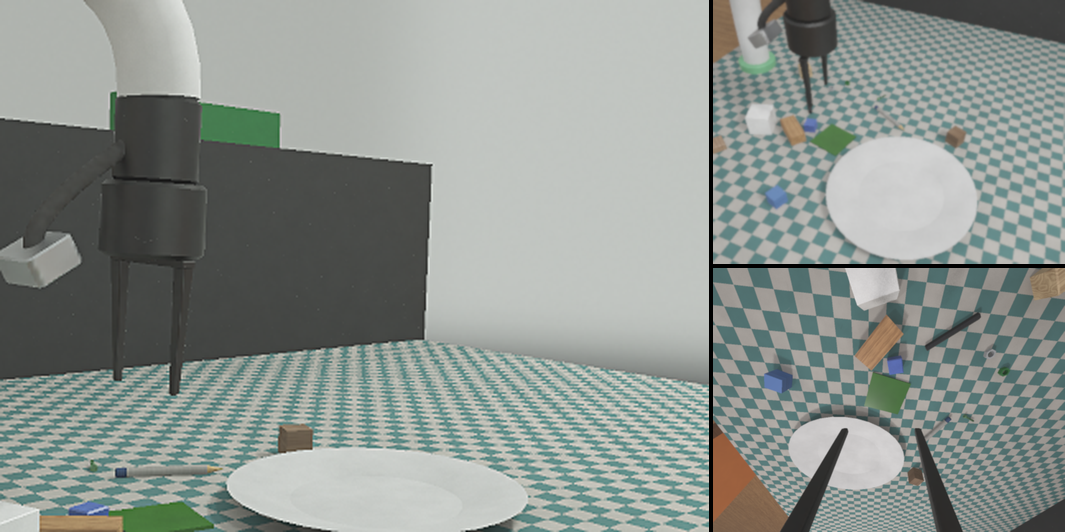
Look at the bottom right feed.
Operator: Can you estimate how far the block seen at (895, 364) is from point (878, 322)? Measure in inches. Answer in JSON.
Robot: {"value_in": 2.4}
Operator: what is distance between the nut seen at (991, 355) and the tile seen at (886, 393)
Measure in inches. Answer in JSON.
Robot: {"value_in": 6.9}
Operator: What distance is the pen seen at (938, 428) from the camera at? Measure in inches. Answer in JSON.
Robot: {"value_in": 10.2}
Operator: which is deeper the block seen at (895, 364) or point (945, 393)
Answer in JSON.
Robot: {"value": "point (945, 393)"}
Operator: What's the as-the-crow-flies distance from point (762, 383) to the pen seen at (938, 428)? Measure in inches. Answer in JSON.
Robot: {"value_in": 13.2}
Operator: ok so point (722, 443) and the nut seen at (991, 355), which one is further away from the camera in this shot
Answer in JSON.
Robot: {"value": "point (722, 443)"}
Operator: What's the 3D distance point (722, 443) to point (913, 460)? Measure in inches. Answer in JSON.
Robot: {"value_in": 77.4}
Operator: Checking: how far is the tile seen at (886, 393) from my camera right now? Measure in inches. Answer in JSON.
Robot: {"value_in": 8.8}
